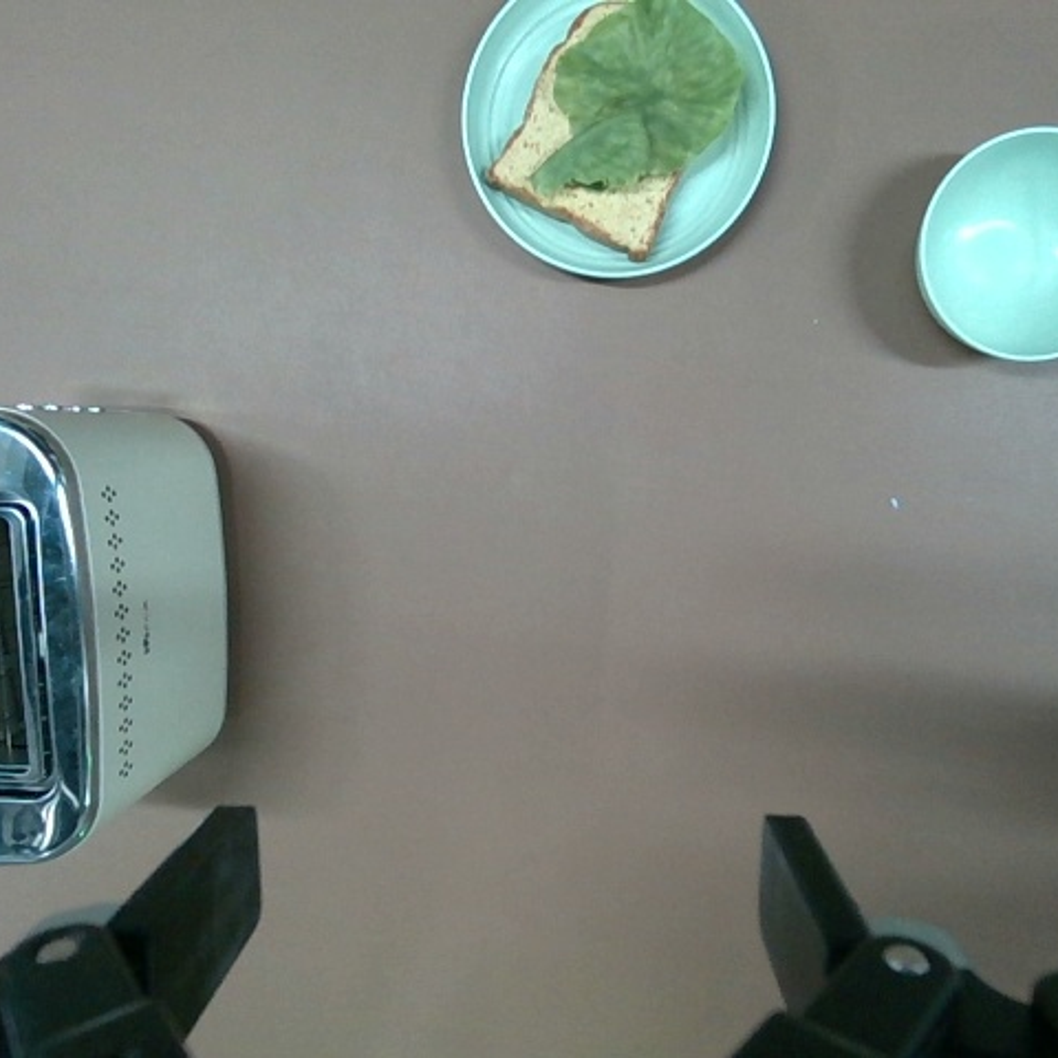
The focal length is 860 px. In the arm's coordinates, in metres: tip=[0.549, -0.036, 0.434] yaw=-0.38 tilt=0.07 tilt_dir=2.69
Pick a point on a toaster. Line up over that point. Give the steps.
Toaster: pixel (117, 642)
Spot straight below the gripper: (595, 575)
Error right in the image ≈ -0.262 m
Error up in the image ≈ -0.018 m
Image right, in the arm's axes = (cos(yaw), sin(yaw)) = (cos(-0.38), sin(-0.38)) = (0.929, -0.371)
Image up, in the arm's axes = (-sin(yaw), cos(yaw)) = (0.371, 0.929)
Move = error right * image right + error up * image up = -0.262 * (0.929, -0.371) + (-0.018) * (0.371, 0.929) = (-0.250, 0.080) m
New position = tip + move = (0.549, -0.036) + (-0.250, 0.080) = (0.299, 0.044) m
Distance to move = sqrt((-0.250)^2 + 0.080^2) = 0.262 m
Lined up before moving (within 0.02 m)? 0.262 >= 0.02, so no
